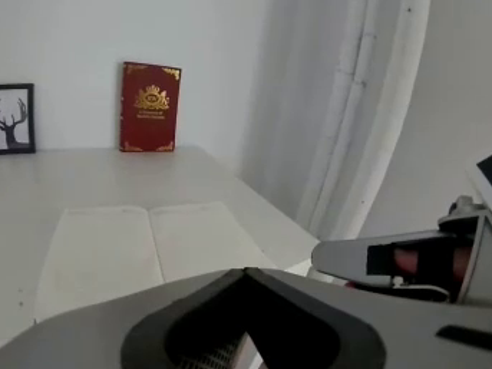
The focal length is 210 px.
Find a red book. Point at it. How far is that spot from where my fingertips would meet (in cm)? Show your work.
Where the fingertips would meet: at (252, 255), depth: about 11.0 cm
Red book: at (151, 89), depth: about 60.8 cm
Ahead = object depth - fingertip depth = 60.8 - 11.0 = 49.8 cm
Right of the fingertips: about -26.8 cm
Down from the fingertips: about -25.6 cm
Distance = sqrt(ahead^2 + right^2 + down^2) = sqrt(49.8^2 + (-26.8)^2 + (-25.6)^2) = 62.1 cm
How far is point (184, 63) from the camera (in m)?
0.672
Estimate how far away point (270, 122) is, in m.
0.944
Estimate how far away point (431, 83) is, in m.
0.572
